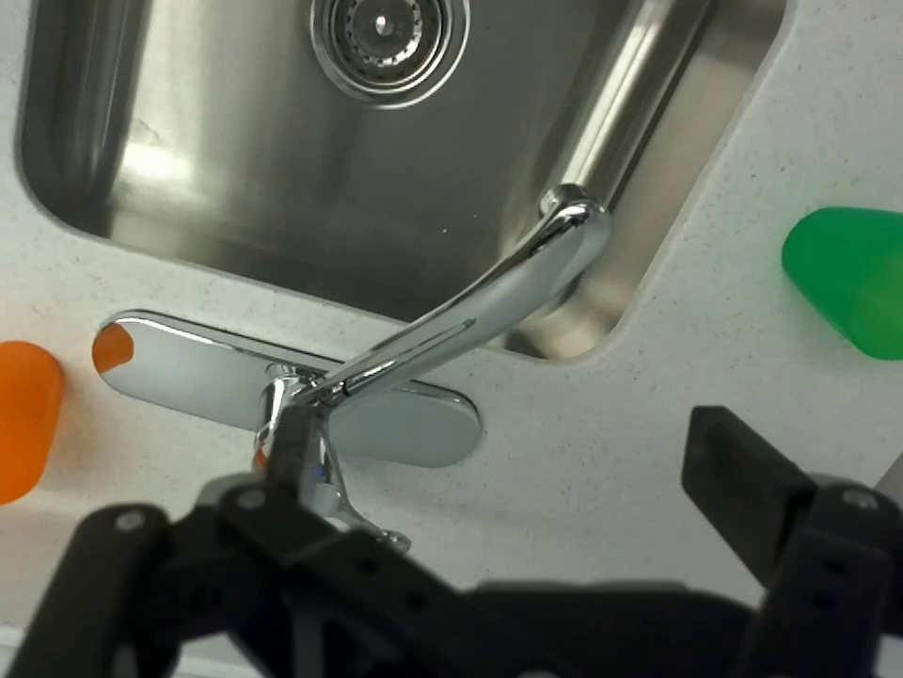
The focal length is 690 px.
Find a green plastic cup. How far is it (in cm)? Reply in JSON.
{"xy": [879, 282], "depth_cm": 35.5}
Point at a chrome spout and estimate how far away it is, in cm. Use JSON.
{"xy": [467, 324], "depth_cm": 29.9}
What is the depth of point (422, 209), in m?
0.566
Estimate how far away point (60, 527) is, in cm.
47.4
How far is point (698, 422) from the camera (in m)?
0.155
